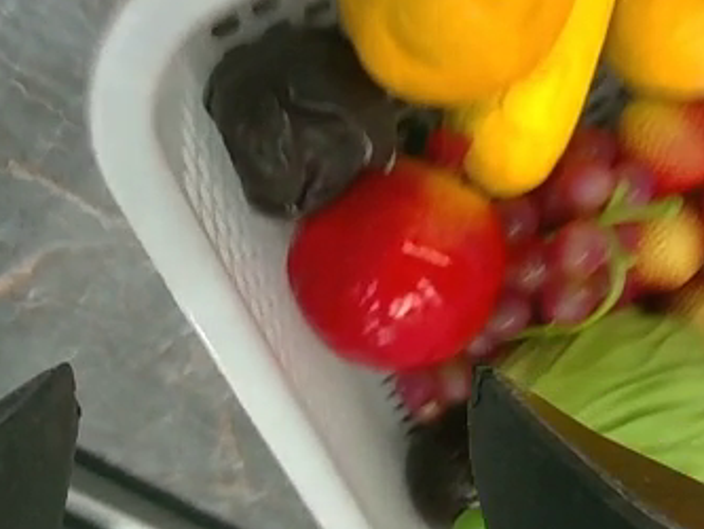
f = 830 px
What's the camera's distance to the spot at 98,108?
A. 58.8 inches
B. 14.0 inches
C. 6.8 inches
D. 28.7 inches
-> C
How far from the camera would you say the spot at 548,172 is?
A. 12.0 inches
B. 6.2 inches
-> A
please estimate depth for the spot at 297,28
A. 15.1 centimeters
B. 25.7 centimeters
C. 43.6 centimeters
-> B
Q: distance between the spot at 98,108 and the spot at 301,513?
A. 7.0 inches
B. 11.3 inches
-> B
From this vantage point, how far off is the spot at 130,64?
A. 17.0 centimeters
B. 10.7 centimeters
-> A
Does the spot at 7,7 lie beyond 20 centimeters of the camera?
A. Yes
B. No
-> A
